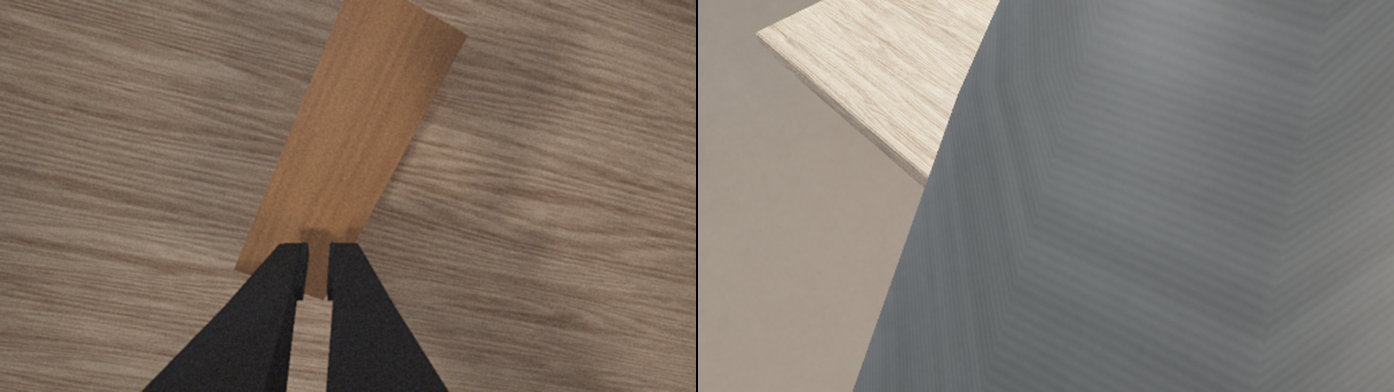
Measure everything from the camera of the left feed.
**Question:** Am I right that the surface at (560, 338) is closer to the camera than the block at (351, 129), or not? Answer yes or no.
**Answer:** no

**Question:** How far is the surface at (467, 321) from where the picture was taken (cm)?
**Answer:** Roughly 17.2cm from the viewpoint.

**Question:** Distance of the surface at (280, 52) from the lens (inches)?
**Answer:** It's 4.7in away.

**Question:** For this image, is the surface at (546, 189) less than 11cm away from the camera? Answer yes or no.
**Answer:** no

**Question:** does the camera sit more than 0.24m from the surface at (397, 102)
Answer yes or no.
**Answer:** no

